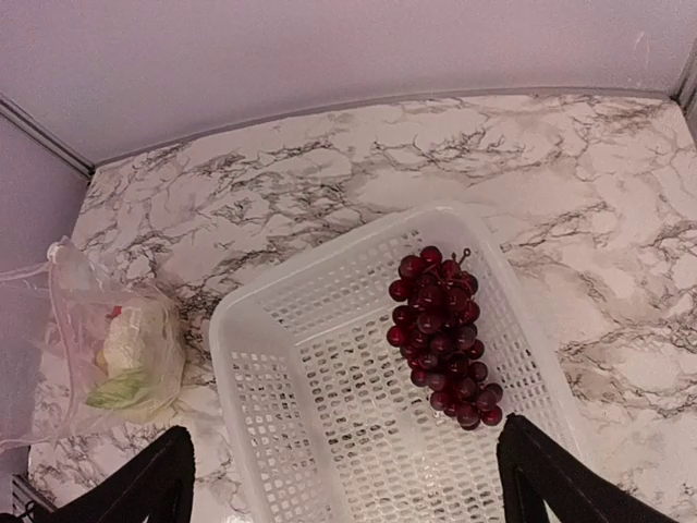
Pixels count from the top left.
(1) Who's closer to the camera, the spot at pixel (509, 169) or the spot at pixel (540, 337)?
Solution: The spot at pixel (540, 337), I think.
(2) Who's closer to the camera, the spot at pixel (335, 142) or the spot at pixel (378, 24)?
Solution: The spot at pixel (378, 24), I think.
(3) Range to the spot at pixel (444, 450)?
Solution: Estimated at 12.7 inches.
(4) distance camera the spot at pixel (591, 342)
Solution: The camera is 12.4 inches from the spot at pixel (591, 342).
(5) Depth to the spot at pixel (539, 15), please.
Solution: That's 13.6 inches.
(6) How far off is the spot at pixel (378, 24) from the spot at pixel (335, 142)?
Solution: approx 6.8 inches
